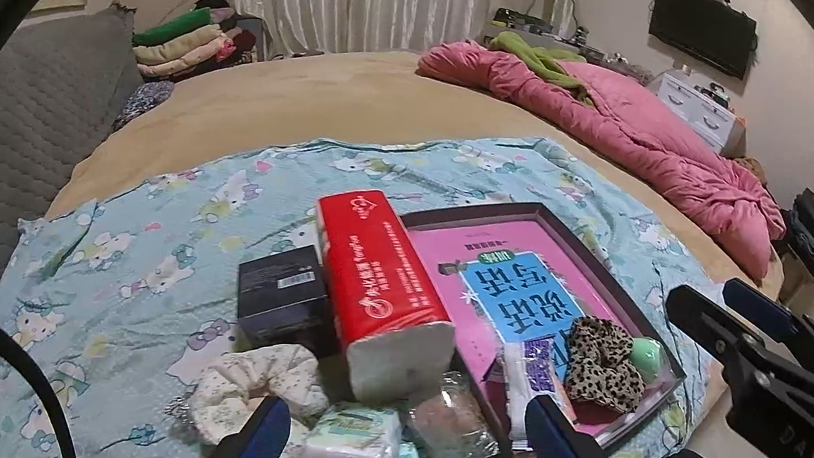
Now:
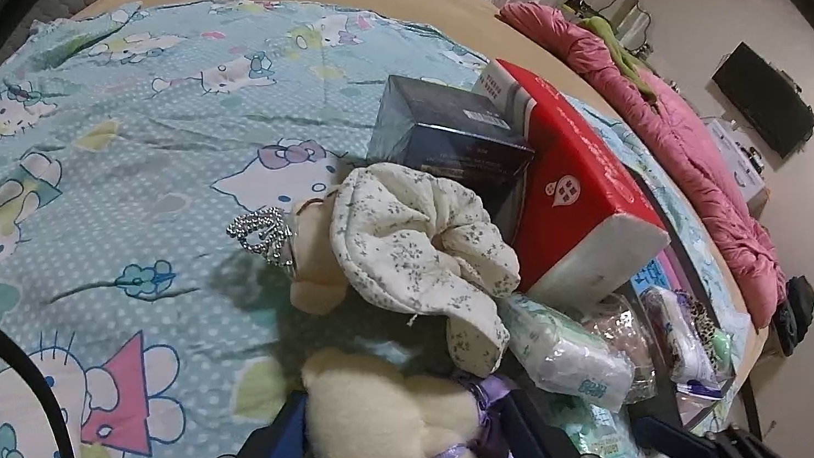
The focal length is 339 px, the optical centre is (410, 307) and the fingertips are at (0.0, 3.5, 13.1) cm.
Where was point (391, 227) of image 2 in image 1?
[218, 400]
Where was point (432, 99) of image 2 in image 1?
[259, 281]
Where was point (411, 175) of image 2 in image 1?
[227, 364]
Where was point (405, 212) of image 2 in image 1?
[223, 389]
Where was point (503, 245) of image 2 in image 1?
[298, 383]
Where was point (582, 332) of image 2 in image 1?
[349, 431]
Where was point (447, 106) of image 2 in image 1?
[267, 284]
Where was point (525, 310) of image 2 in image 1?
[320, 421]
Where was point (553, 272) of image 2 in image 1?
[354, 384]
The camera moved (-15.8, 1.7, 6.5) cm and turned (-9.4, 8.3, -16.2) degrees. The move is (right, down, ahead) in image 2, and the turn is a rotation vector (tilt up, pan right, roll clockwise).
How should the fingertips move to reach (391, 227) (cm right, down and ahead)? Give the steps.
In image 1: (218, 400)
Lens distortion: too large to triangulate
Depth by eye ≈ 11.4 cm
Right of the camera = (x - centre x) · depth / focal length = (391 - 410) · 11.4 / 339 = -0.6 cm
Down from the camera = (y - centre y) · depth / focal length = (227 - 307) · 11.4 / 339 = -2.7 cm
From the fingertips = (right, down, depth) - fingertips = (-0.6, -2.7, 11.4) - (0.0, 3.5, 13.1) = (-0.6, -6.2, -1.7) cm
Between the fingers? no
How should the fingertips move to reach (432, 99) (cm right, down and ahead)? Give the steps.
In image 1: (259, 281)
Lens distortion: too large to triangulate
Depth by eye ≈ 16.6 cm
Right of the camera ≈ 1.3 cm
Down from the camera ≈ -11.8 cm
From the fingertips = (right, down, depth) - fingertips = (1.3, -11.8, 16.6) - (0.0, 3.5, 13.1) = (1.3, -15.3, 3.5) cm
Between the fingers? no
